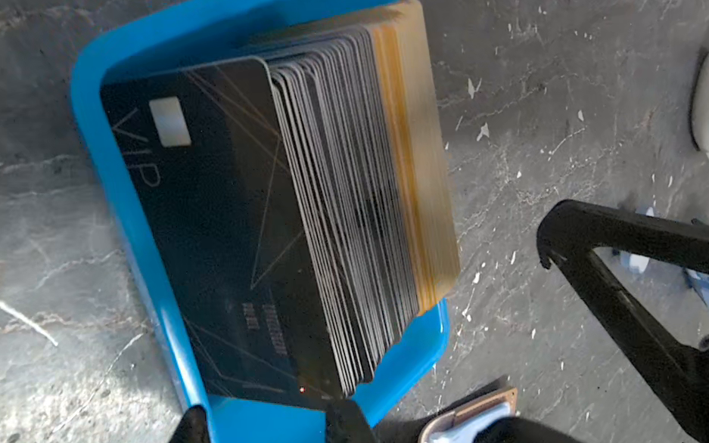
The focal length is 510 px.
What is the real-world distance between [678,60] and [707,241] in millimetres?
379

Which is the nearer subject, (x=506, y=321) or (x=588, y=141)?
(x=506, y=321)

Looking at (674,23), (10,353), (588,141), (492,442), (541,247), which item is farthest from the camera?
(674,23)

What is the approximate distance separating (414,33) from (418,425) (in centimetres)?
19.6

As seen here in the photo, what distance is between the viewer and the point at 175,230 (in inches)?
4.99

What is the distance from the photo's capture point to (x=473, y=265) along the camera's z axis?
28.5 centimetres

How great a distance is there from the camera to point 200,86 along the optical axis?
0.104 metres

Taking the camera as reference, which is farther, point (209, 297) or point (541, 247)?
point (541, 247)

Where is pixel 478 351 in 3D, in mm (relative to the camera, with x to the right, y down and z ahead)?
(64, 63, 305)

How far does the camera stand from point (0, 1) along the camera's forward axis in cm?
10.3

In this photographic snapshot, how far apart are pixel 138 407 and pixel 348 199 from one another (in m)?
0.091

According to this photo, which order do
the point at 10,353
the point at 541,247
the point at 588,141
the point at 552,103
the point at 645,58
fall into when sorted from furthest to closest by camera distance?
the point at 645,58 → the point at 588,141 → the point at 552,103 → the point at 541,247 → the point at 10,353

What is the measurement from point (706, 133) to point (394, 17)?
47.9 cm

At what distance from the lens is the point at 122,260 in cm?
14.1

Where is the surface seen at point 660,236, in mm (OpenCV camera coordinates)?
(82, 2, 158)

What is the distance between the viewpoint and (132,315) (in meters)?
0.147

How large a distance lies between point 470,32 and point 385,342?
0.498 feet

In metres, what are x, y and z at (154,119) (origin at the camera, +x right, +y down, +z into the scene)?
(-0.047, -0.023, 0.112)

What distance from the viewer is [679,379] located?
0.176 metres

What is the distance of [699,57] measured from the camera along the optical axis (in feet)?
1.659

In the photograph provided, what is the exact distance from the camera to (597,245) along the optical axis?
0.167m

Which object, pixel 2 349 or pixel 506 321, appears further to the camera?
pixel 506 321

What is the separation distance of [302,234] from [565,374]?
0.335 meters
